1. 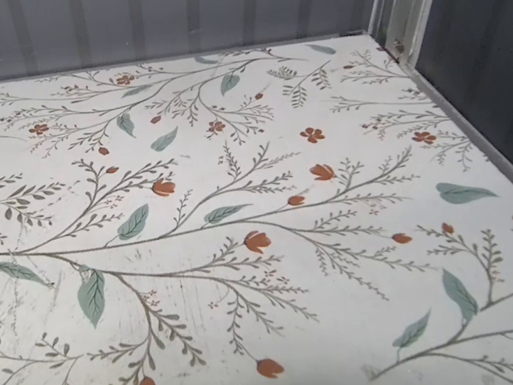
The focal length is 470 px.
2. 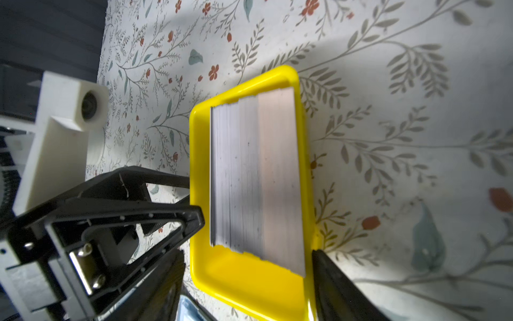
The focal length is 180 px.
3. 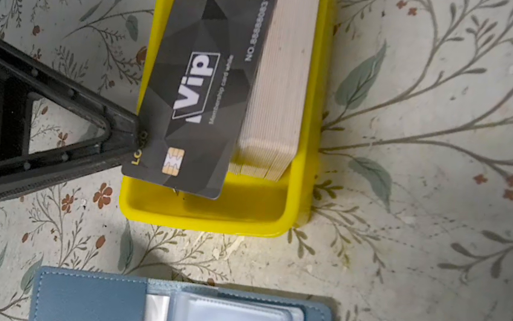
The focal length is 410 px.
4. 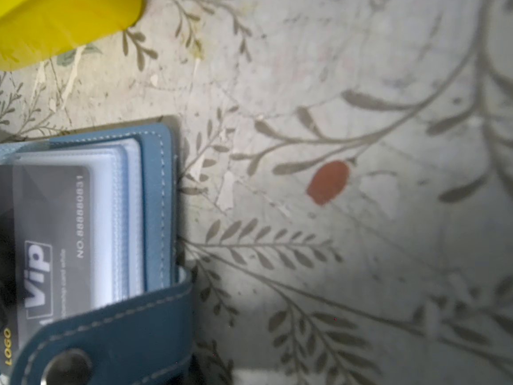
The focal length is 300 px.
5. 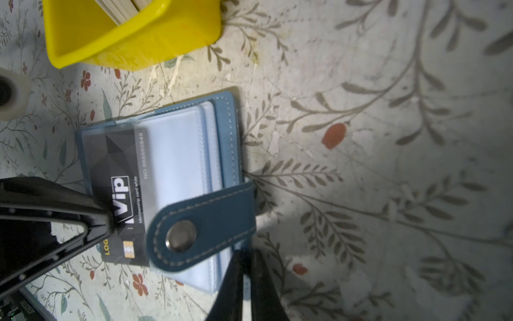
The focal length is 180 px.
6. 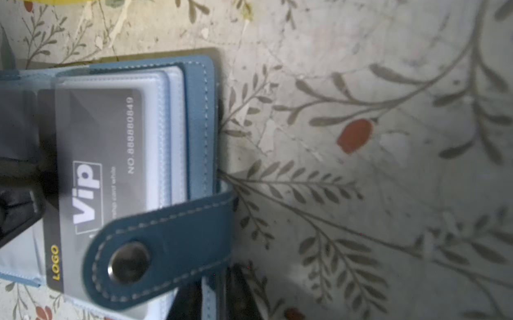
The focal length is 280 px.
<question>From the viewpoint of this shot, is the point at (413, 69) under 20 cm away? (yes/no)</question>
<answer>Yes</answer>
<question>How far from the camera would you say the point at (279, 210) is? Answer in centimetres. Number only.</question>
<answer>9.9</answer>
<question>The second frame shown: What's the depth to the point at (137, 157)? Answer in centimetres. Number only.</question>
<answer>30.4</answer>
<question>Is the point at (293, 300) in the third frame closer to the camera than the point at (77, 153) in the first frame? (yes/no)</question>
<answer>Yes</answer>
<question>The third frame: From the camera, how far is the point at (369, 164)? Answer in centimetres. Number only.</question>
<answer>18.8</answer>
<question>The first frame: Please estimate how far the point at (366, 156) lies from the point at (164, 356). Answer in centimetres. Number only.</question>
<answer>19.2</answer>
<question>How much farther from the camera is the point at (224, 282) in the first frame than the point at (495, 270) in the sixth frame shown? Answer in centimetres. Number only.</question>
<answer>17.3</answer>
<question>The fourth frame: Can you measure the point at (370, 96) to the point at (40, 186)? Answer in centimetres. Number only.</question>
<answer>9.8</answer>
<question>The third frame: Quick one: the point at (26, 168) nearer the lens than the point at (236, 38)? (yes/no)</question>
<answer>Yes</answer>
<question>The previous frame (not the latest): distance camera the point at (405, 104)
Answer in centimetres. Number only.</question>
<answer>6.6</answer>
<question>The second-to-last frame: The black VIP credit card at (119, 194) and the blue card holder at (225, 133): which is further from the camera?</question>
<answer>black VIP credit card</answer>
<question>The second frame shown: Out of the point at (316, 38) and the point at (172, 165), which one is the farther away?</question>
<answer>point at (172, 165)</answer>
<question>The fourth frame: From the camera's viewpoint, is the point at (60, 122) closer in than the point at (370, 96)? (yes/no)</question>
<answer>No</answer>
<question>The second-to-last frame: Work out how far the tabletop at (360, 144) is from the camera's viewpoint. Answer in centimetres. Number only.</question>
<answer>7.3</answer>
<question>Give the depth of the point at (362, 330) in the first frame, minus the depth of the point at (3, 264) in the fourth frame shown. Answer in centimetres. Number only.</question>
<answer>15.3</answer>
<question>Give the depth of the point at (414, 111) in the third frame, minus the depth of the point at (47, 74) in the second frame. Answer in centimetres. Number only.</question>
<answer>8.7</answer>
